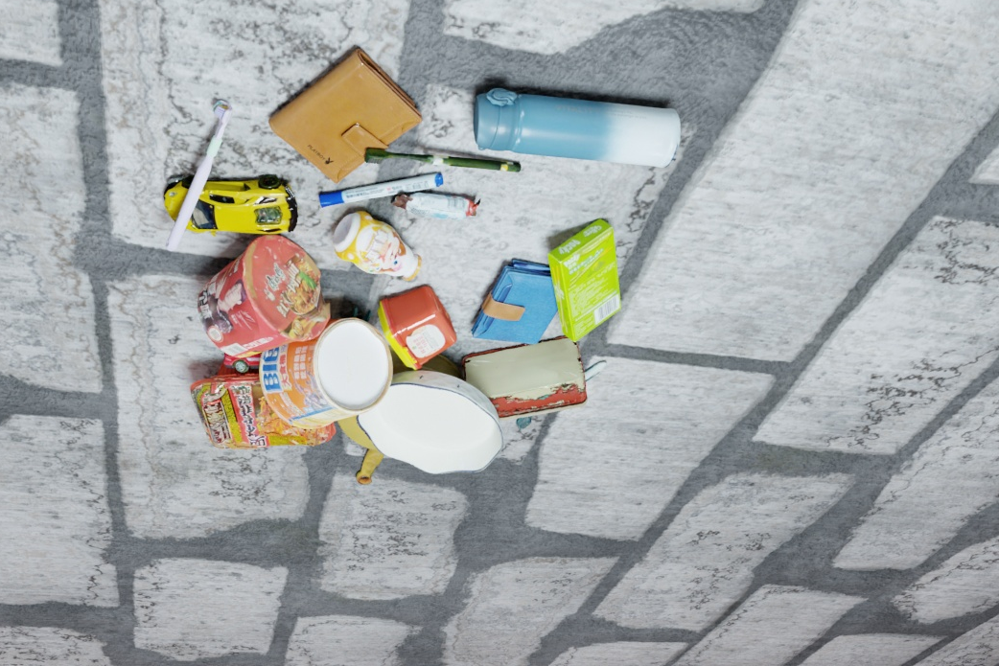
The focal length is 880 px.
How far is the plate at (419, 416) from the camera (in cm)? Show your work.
Edges: (356, 421), (499, 421)
Actual span ≈ 19.9 cm
Apparent span = 499 − 356 = 143 px
Distance = focal length × actual span / apparent span = 880 × 19.9 / 143 = 122.5 cm
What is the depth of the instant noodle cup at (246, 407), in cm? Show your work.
Edges: (204, 427), (335, 427)
Actual span ≈ 18.7 cm
Apparent span = 335 − 204 = 131 px
Distance = focal length × actual span / apparent span = 880 × 18.7 / 131 = 125.6 cm
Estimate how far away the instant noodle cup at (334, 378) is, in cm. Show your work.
Edges: (266, 400), (389, 348)
Actual span ≈ 17.2 cm
Apparent span = √((389 − 266)² + (400 − 348)²) = 134 px
Distance = focal length × actual span / apparent span = 880 × 17.2 / 134 = 113.0 cm
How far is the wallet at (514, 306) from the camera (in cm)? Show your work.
Edges: (477, 311), (557, 311)
Actual span ≈ 10.5 cm
Apparent span = 557 − 477 = 80 px
Distance = focal length × actual span / apparent span = 880 × 10.5 / 80 = 115.5 cm
